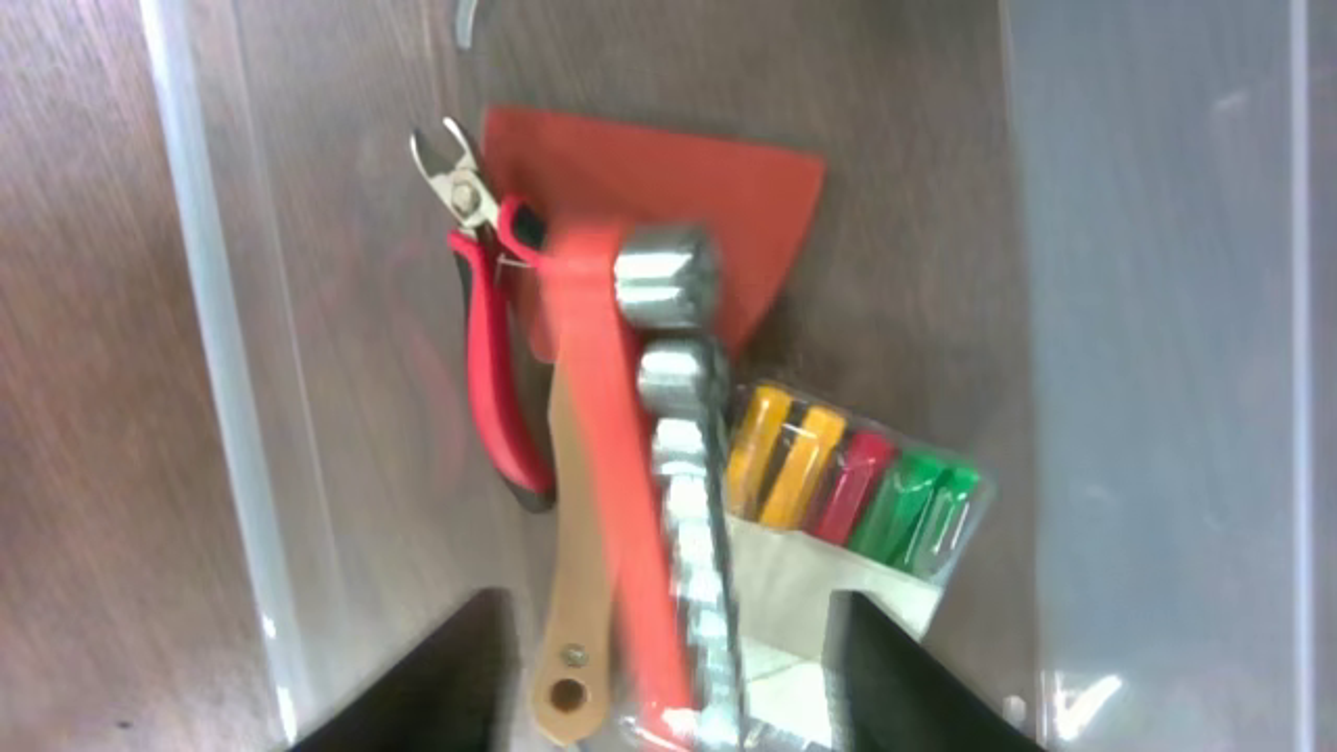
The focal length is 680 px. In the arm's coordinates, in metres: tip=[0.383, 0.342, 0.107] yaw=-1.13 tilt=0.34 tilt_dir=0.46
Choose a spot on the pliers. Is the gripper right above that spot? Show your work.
Pliers: at (498, 230)
Where the gripper would land: (665, 493)
Offset right in the picture ≈ -0.045 m
Offset up in the picture ≈ 0.066 m
Picture right, in the arm's axes = (cos(yaw), sin(yaw)) = (cos(-1.13), sin(-1.13)) = (0.427, -0.904)
Picture up, in the arm's axes = (-sin(yaw), cos(yaw)) = (0.904, 0.427)
Move = offset right * picture right + offset up * picture up = -0.045 * (0.427, -0.904) + 0.066 * (0.904, 0.427) = (0.040, 0.069) m
Target = tip + move = (0.383, 0.342) + (0.040, 0.069) = (0.423, 0.411) m
Distance to move = sqrt(0.040^2 + 0.069^2) = 0.080 m
Lined up (within 0.02 m)? 0.080 >= 0.02, so no
